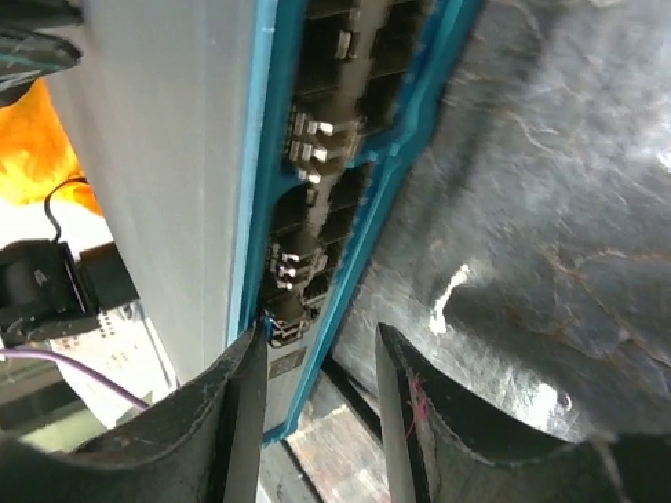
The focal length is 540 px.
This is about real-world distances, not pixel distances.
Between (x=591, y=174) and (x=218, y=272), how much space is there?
0.306ft

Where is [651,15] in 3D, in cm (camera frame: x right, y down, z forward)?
(4.4, -3.3, 7.5)

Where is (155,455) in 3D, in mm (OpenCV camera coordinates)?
(-21, 24, 63)

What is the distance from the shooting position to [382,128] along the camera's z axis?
0.362ft

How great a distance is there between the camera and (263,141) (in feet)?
0.310

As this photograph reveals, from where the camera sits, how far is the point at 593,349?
103 millimetres

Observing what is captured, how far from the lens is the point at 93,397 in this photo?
33.57 inches

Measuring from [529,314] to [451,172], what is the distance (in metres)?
0.035

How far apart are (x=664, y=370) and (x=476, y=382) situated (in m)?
0.055

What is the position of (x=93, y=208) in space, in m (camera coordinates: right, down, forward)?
(-0.268, -0.047, 0.592)

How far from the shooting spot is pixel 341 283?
0.531 feet

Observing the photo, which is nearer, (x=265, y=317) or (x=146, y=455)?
(x=146, y=455)

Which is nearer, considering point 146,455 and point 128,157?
point 146,455

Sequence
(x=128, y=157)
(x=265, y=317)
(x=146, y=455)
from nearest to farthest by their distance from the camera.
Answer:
(x=146, y=455), (x=265, y=317), (x=128, y=157)

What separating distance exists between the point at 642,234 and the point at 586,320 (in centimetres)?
2.2

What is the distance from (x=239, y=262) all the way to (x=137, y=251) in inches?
6.27

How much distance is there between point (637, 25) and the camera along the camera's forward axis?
77 millimetres

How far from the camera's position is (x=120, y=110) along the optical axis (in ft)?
0.610

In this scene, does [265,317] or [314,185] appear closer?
[314,185]

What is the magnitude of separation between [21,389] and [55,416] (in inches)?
15.09

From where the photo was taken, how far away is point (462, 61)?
0.107 m

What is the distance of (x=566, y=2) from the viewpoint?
84 mm

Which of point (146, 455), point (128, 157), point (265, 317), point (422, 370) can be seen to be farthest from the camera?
point (128, 157)
